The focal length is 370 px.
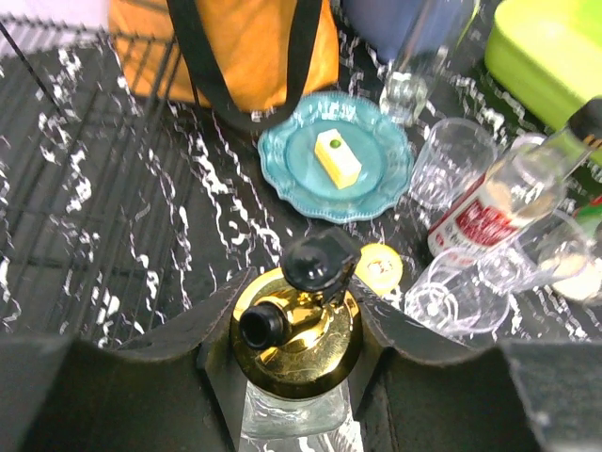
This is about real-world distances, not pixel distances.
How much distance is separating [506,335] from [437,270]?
0.118 m

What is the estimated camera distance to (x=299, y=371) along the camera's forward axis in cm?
10.2

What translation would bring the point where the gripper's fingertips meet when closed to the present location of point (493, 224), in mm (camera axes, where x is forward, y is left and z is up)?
(188, -179, 24)

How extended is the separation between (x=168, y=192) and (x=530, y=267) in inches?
17.61

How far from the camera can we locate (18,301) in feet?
1.263

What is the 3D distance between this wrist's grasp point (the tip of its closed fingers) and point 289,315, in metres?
0.046

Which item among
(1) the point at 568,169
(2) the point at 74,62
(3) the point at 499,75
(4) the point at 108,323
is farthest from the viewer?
(3) the point at 499,75

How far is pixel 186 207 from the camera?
45.3cm

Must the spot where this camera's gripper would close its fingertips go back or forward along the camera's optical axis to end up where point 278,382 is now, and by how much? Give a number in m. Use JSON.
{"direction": "back", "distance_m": 0.048}

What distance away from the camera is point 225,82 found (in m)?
0.425

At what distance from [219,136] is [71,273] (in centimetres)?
24.9

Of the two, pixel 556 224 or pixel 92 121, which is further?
pixel 92 121

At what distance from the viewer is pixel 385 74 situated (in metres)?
0.590

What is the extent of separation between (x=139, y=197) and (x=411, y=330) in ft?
1.435

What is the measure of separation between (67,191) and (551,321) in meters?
0.613

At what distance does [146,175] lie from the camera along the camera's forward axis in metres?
0.466

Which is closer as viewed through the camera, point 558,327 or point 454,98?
point 558,327

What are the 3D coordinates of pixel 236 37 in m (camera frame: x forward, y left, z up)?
(0.359, 0.065, 0.190)

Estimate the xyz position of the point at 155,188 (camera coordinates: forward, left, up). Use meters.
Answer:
(0.459, 0.184, 0.051)

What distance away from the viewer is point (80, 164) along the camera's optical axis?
46.3cm

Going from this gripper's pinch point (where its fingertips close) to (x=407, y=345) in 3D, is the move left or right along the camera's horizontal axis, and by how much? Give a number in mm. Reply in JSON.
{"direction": "right", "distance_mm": 23}

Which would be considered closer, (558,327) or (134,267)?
(134,267)

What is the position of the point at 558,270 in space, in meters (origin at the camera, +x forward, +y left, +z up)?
(0.405, -0.286, -0.046)

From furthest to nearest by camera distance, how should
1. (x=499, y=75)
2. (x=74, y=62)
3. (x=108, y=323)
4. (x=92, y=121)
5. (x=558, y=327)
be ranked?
(x=499, y=75) > (x=74, y=62) > (x=92, y=121) > (x=558, y=327) > (x=108, y=323)

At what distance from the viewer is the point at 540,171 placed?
0.954 feet

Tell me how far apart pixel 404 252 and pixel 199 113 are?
34.0 centimetres

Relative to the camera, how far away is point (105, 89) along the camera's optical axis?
51.8 centimetres
